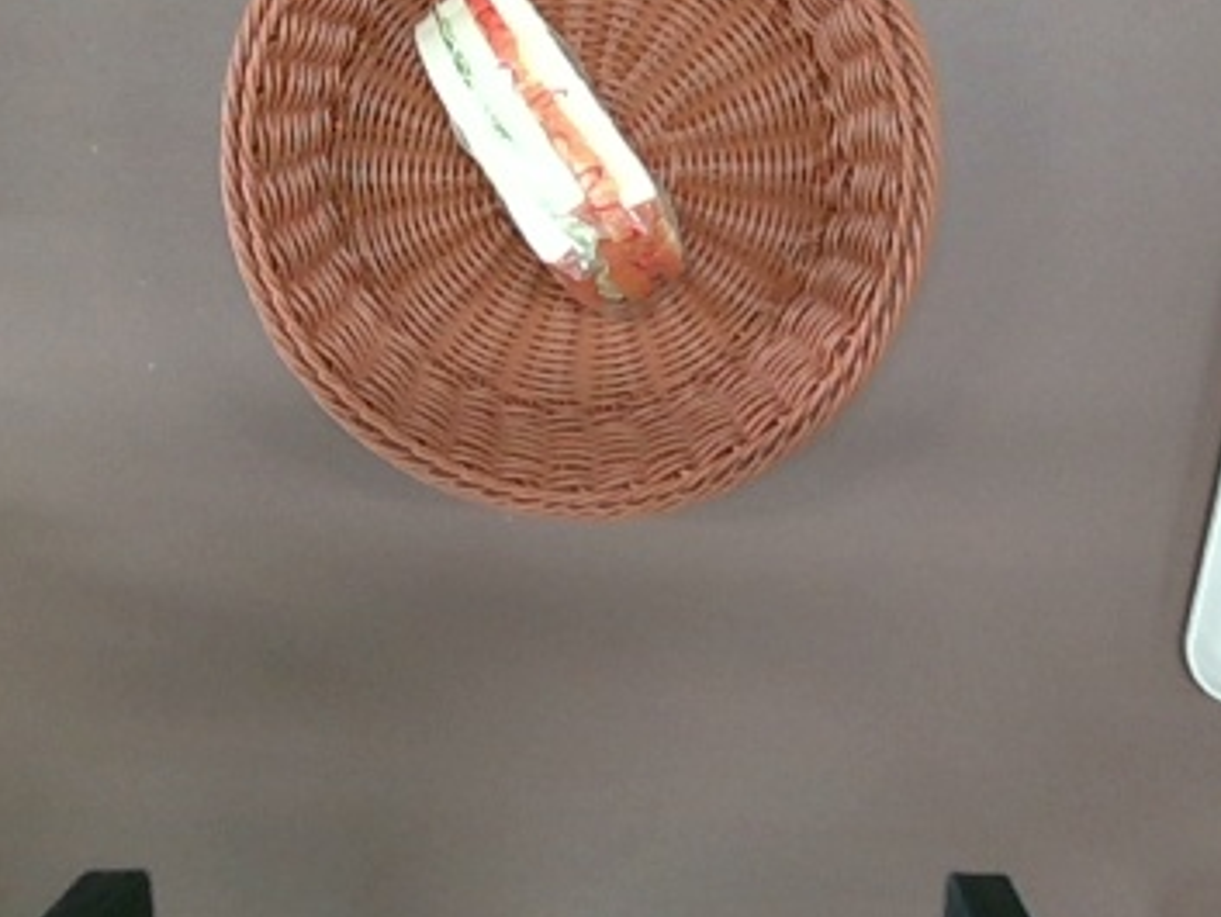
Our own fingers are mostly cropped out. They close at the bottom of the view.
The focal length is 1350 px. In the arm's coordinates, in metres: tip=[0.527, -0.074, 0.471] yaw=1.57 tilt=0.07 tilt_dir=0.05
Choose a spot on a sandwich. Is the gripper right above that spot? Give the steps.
Sandwich: pixel (544, 136)
Spot straight below the gripper: (622, 347)
Gap right in the image: about -0.025 m
Gap up in the image: about 0.093 m
Image right, in the arm's axes = (cos(yaw), sin(yaw)) = (cos(1.57), sin(1.57)) = (0.001, 1.000)
Image up, in the arm's axes = (-sin(yaw), cos(yaw)) = (-1.000, 0.001)
Move = gap right * image right + gap up * image up = -0.025 * (0.001, 1.000) + 0.093 * (-1.000, 0.001) = (-0.093, -0.025) m
New position = tip + move = (0.527, -0.074) + (-0.093, -0.025) = (0.434, -0.099) m
Length of the move = sqrt((-0.093)^2 + (-0.025)^2) = 0.096 m
Lined up (within 0.02 m)? 0.096 >= 0.02, so no
